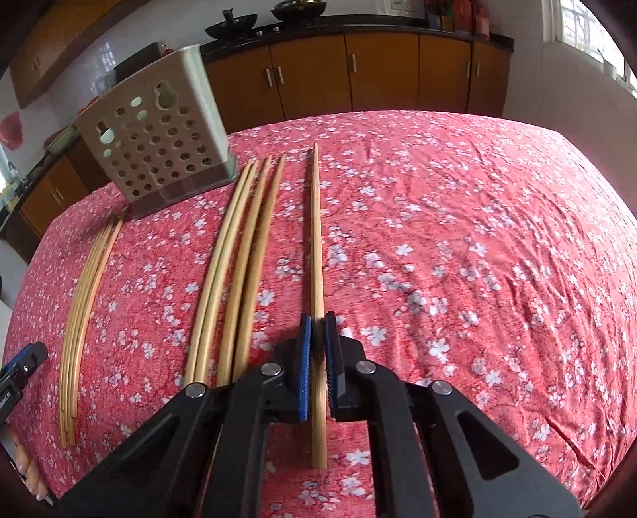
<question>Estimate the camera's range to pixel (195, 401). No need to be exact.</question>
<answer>6 cm</answer>
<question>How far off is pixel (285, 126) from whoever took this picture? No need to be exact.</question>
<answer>30 cm</answer>
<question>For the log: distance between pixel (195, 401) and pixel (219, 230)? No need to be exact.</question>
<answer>15 cm</answer>
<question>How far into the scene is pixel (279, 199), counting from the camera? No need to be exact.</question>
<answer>20 cm</answer>
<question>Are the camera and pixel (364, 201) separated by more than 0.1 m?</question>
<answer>yep</answer>
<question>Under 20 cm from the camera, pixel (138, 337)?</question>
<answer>yep</answer>
